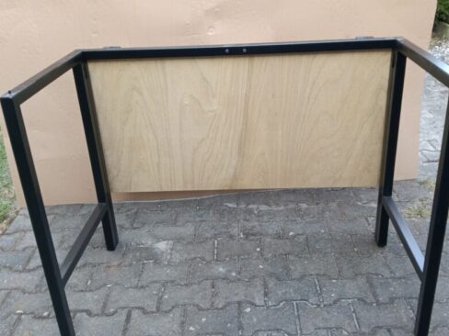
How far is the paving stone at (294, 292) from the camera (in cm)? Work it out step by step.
Endpoints: (267, 290), (321, 290)
Real size ~ 20.3 cm
Apparent size = 321 - 267 = 54 px
Focal length ~ 460 px
Distance = focal length * real size / apparent size = 460 * 20.3 / 54 = 172.9 cm
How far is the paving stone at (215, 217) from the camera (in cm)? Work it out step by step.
Endpoints: (197, 217), (238, 214)
Real size ~ 20.2 cm
Apparent size = sqrt((238 - 197)**2 + (217 - 214)**2) = 41 px
Distance = focal length * real size / apparent size = 460 * 20.2 / 41 = 226.6 cm
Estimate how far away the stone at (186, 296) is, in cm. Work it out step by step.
Endpoints: (161, 298), (212, 295)
Real size ~ 19.5 cm
Apparent size = sqrt((212 - 161)**2 + (298 - 295)**2) = 51 px
Distance = focal length * real size / apparent size = 460 * 19.5 / 51 = 175.9 cm
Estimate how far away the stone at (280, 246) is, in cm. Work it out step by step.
Endpoints: (259, 248), (307, 246)
Real size ~ 21.1 cm
Apparent size = sqrt((307 - 259)**2 + (248 - 246)**2) = 48 px
Distance = focal length * real size / apparent size = 460 * 21.1 / 48 = 202.2 cm
